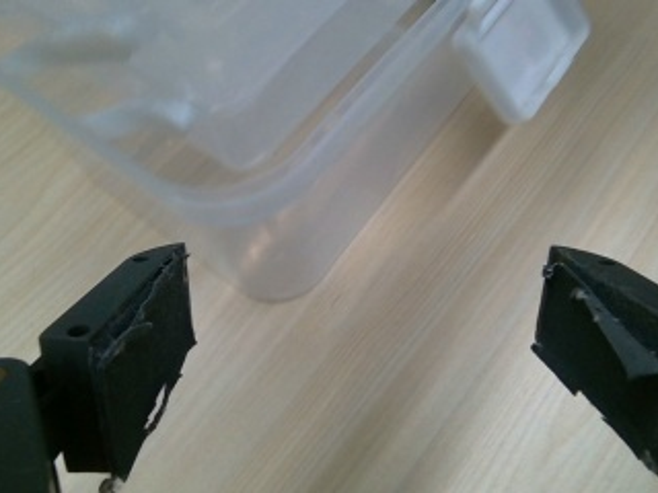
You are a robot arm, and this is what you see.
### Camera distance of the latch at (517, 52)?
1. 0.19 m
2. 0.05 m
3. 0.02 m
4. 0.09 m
1.

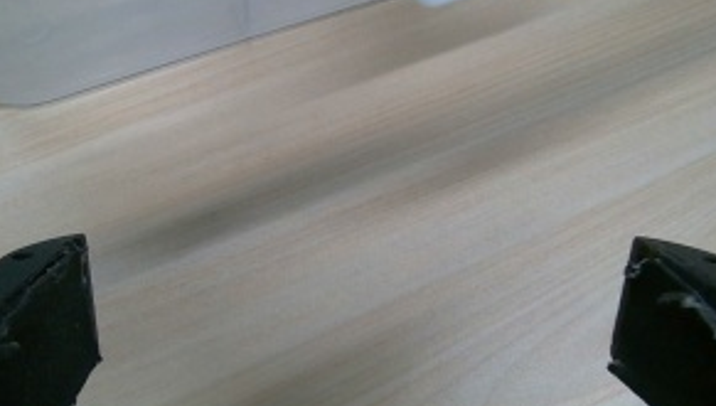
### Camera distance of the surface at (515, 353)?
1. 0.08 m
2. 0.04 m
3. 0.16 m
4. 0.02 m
3.

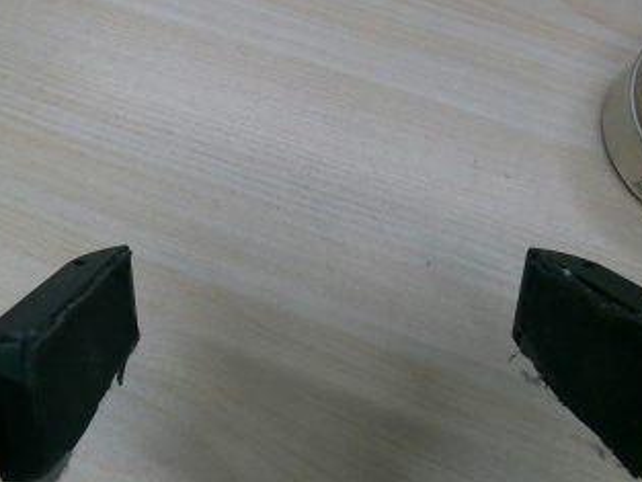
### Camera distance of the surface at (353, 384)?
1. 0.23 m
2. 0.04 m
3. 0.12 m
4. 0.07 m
3.

